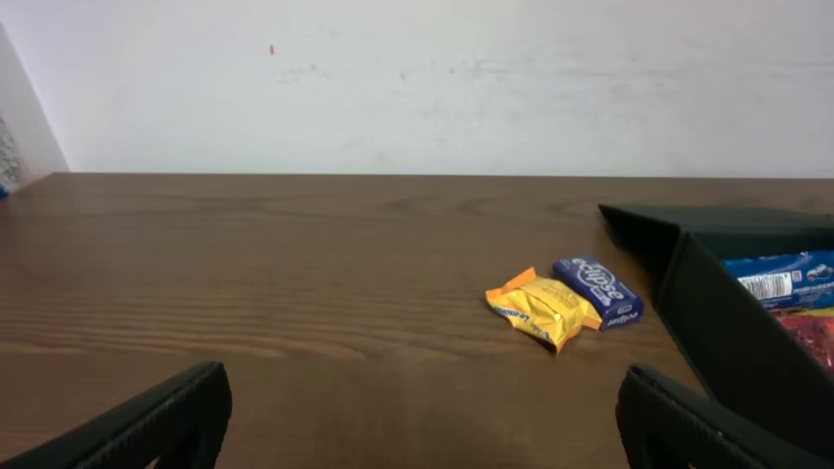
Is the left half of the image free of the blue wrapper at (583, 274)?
Yes
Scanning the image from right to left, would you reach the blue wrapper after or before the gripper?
Before
